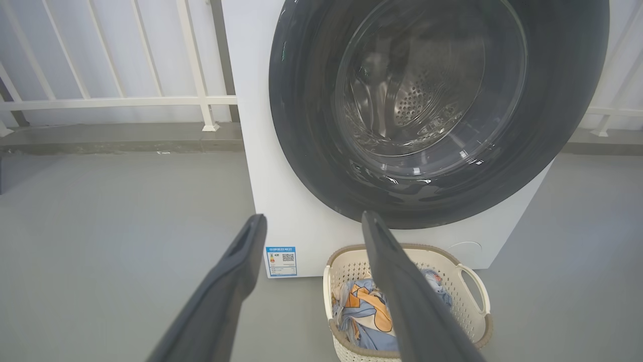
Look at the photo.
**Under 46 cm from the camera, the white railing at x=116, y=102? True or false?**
False

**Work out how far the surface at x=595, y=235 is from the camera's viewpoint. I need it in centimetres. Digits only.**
75.3

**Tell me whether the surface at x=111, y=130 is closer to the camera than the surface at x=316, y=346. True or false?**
False

